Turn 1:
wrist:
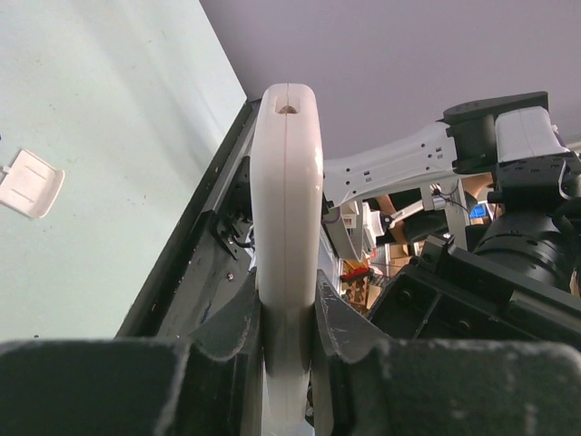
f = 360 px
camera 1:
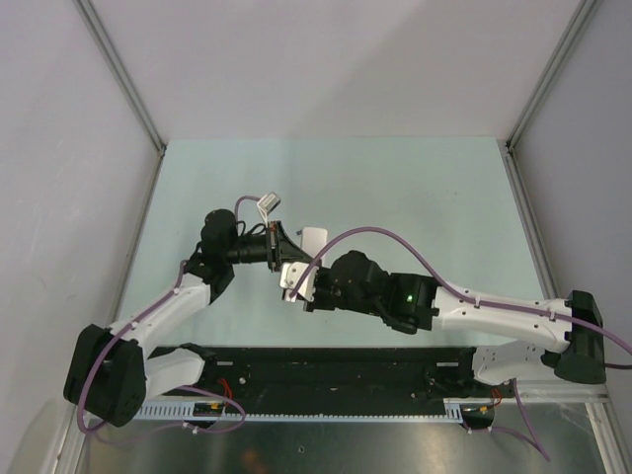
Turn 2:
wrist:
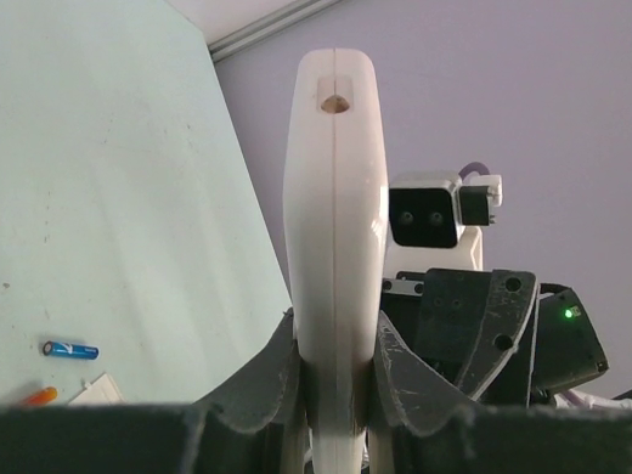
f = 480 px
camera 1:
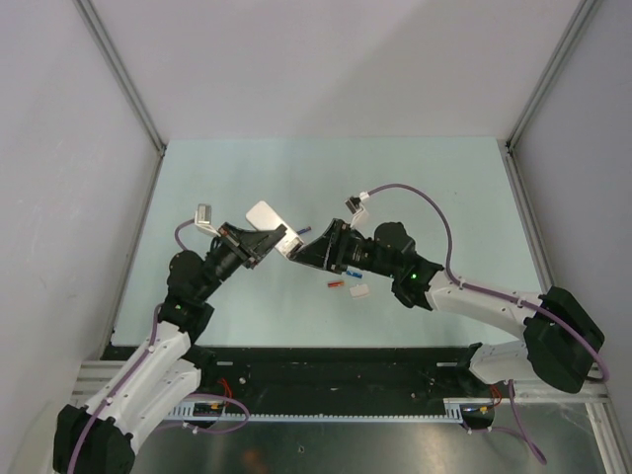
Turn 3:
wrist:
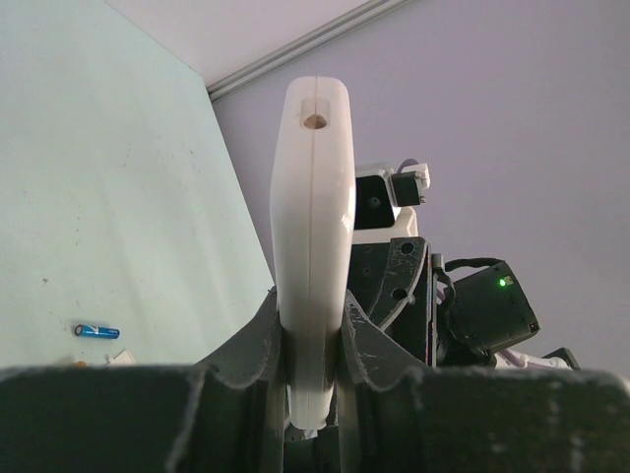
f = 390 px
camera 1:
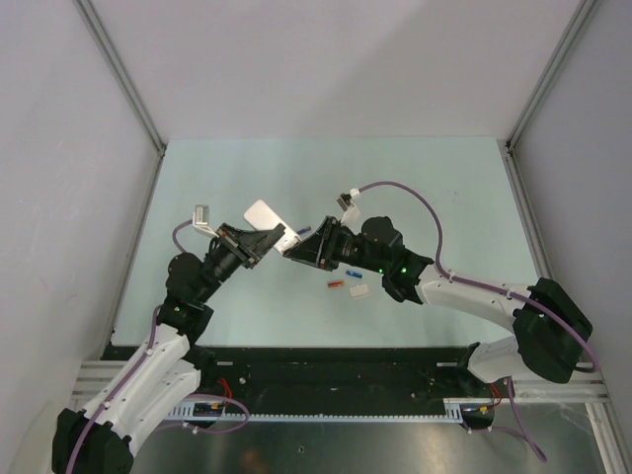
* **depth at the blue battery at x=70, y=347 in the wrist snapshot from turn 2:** 37.3cm
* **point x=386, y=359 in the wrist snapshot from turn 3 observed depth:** 8.3cm
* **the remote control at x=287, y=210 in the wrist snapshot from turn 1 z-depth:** 8.7cm
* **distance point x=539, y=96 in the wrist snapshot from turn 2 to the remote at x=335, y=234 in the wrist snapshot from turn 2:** 83.2cm
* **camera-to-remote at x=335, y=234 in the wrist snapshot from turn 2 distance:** 8.4cm
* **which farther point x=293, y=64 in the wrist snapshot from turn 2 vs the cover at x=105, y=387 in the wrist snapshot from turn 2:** Point x=293, y=64 in the wrist snapshot from turn 2
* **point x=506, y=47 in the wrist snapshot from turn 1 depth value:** 65.1cm
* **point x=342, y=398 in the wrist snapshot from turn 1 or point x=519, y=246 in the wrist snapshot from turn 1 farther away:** Point x=519, y=246 in the wrist snapshot from turn 1
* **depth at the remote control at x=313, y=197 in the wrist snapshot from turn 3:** 8.0cm
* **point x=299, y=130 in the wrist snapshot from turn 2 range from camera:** 9.0cm
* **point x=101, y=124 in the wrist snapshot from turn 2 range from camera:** 52.5cm
